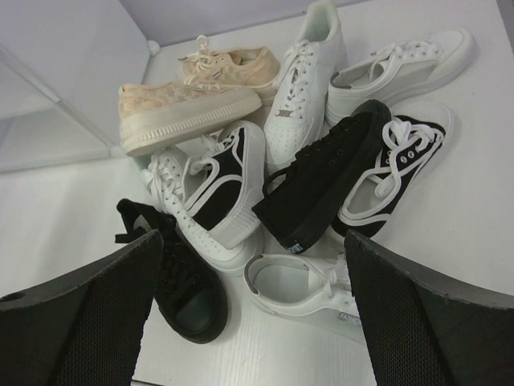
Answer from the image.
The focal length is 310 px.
If the white shoe at 405,70 were shoved straight toward the beige shoe at 165,116, which way would it slide in the camera's view, left or right?

Left.

If the aim is to nudge the white shoe at 405,70 so it ends up further from the beige shoe at 165,116, should the gripper contact the white shoe at 405,70 on its right or left side from the camera's perspective?

Left.

Taking image rows numbered from the top, is the row of the beige shoe at 165,116 minus the row of the black shoe at 189,297 positive or negative?

Negative.

To grab the black shoe at 189,297, should the gripper head right or left in the camera's view?

Left.

